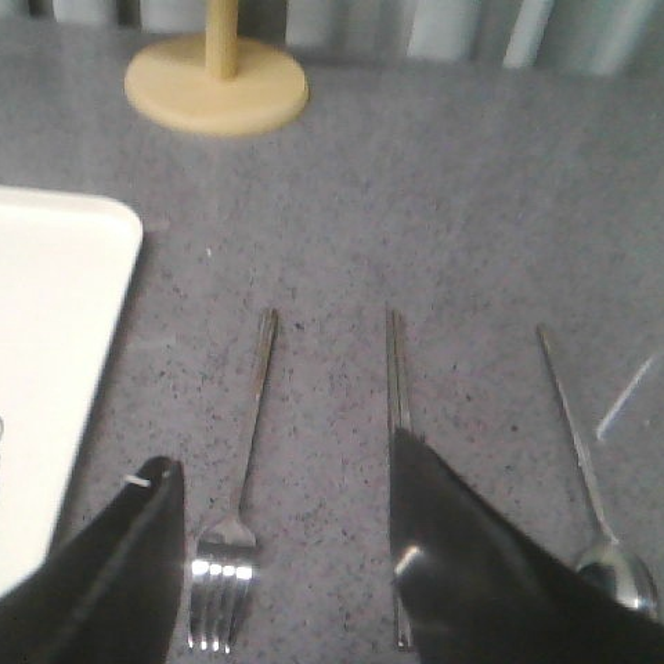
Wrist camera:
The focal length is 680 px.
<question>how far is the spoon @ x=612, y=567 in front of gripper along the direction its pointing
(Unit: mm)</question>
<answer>145</answer>
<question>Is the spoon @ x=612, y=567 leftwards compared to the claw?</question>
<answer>no</answer>
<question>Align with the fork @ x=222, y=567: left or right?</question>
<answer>left</answer>
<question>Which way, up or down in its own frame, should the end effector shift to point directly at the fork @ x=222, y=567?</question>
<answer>down</answer>
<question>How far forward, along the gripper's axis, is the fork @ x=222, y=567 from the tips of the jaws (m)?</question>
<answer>0.136</answer>
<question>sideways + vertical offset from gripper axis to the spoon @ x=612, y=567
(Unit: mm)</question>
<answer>142 right and 137 down</answer>
